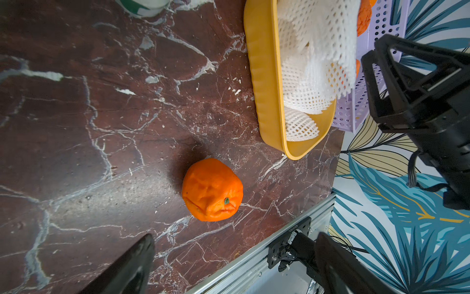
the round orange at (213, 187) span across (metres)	0.07
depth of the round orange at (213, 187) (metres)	0.19
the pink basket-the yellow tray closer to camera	yellow tray
